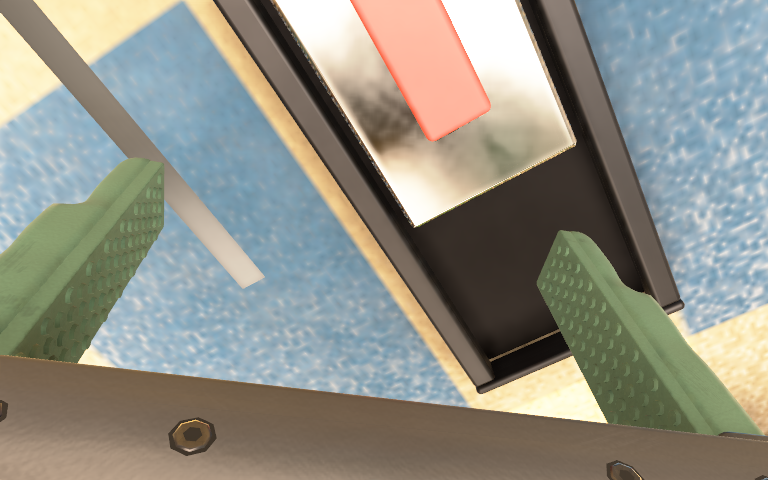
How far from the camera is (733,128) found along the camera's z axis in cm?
18.8

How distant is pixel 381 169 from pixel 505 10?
2.29 inches

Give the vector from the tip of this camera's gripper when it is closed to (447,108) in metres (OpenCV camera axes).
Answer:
(0.023, -0.032, -0.007)

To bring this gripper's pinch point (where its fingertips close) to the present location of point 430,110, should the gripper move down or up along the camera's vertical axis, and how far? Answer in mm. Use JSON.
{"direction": "up", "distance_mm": 32}

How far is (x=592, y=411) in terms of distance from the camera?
257 mm

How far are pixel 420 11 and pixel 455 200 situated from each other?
0.208 feet

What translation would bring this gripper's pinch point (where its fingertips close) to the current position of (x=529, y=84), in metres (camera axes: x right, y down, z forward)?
(0.048, -0.043, 0.005)

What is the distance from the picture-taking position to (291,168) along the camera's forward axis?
190mm

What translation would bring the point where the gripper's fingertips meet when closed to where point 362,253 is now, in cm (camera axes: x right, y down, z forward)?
(-0.3, 0.9, 5.6)

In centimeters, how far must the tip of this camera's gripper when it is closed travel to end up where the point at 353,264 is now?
6.0

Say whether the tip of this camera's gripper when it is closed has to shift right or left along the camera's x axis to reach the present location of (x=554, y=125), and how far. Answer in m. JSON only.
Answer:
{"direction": "right", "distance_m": 0.058}

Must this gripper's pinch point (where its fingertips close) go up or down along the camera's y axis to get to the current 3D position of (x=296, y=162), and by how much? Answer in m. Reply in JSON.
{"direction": "up", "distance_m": 0.024}

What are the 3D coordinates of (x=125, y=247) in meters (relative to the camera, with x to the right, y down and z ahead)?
(-0.057, 0.002, 0.117)

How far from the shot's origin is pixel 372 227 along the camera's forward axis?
0.187 meters

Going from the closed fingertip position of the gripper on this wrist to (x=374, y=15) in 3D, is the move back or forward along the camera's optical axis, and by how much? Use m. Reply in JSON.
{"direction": "back", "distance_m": 0.020}

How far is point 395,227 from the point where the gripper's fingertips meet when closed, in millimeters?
36

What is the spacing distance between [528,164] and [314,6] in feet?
0.264

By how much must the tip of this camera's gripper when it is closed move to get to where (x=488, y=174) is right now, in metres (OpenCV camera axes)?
(0.039, -0.018, 0.019)

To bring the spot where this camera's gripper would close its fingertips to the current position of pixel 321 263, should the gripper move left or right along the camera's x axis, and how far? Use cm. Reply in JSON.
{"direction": "left", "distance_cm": 2.0}

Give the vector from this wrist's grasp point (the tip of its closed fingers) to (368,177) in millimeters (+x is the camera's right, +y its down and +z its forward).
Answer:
(0, -18, 28)
